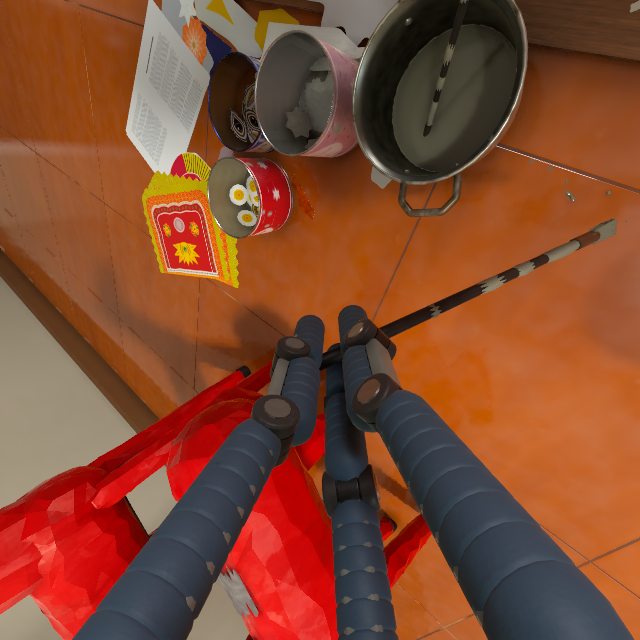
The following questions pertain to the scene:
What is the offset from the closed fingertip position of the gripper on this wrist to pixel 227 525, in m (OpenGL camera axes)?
(-0.027, -0.031, 0.100)

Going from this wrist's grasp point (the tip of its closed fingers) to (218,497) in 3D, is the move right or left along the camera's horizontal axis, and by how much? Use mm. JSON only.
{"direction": "left", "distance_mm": 30}

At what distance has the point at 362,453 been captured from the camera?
0.365 feet

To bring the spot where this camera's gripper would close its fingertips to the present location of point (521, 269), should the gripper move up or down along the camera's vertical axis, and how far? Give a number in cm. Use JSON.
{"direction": "up", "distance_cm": 4.3}

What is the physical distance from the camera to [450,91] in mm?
369

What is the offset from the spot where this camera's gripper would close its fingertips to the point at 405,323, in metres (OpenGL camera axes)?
(0.038, 0.010, -0.003)

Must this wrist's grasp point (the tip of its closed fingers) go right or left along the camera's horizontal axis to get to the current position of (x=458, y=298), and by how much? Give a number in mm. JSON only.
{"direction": "right", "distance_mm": 71}

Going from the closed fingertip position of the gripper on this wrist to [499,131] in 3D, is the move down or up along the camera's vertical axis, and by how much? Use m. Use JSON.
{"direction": "up", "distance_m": 0.183}

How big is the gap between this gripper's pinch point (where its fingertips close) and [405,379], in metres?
0.450

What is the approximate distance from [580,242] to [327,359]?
191 millimetres

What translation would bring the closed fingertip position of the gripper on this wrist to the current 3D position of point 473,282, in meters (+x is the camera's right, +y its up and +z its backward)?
(0.212, 0.066, -0.287)

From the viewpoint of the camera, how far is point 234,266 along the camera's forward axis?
0.748 meters

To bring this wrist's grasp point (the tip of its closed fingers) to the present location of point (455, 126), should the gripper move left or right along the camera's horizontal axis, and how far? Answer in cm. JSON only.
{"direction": "right", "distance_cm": 15.4}

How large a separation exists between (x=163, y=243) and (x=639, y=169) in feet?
3.141

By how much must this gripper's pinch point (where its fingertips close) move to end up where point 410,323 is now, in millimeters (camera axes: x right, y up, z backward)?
(41, 10, -4)

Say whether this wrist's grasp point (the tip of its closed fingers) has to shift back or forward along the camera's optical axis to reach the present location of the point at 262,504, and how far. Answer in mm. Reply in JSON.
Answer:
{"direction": "forward", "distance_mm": 231}

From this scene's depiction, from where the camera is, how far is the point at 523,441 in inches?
19.39

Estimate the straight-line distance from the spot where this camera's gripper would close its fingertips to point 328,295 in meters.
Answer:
0.453

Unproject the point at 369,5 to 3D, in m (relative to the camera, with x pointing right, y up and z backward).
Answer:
(0.062, 0.397, -0.400)
